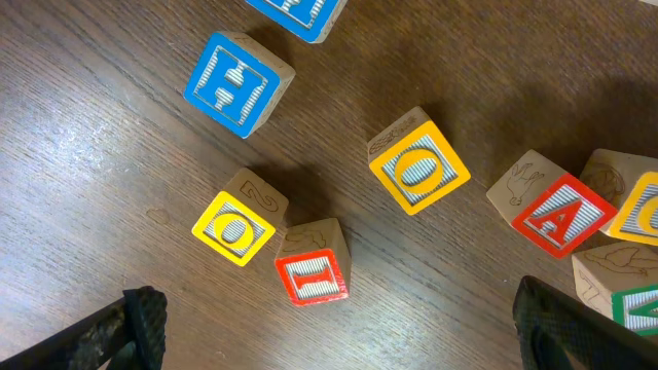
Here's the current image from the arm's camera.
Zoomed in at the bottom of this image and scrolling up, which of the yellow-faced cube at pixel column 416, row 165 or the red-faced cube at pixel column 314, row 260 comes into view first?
the red-faced cube
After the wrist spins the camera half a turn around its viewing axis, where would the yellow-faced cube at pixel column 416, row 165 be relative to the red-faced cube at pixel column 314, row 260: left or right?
left
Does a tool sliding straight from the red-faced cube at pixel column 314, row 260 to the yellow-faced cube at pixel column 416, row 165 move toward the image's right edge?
yes
